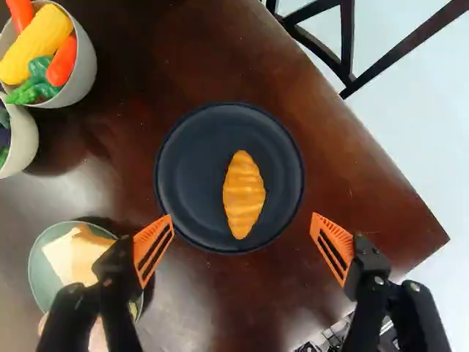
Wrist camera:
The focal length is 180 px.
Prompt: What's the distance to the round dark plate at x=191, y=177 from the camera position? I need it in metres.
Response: Approx. 0.314 metres.

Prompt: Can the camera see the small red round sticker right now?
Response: No.

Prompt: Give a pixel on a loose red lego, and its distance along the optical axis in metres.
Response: I don't see a loose red lego.

